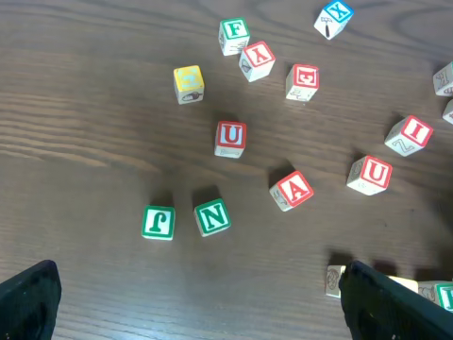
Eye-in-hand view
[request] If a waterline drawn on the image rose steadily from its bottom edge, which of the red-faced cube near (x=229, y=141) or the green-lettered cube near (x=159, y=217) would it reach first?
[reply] the green-lettered cube
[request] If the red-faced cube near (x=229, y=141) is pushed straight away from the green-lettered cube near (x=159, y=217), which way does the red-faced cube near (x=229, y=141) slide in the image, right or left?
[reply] right
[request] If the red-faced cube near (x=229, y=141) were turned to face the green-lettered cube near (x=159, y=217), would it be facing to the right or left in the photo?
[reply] left
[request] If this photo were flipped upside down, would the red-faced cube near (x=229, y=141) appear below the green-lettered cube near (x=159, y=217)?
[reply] yes
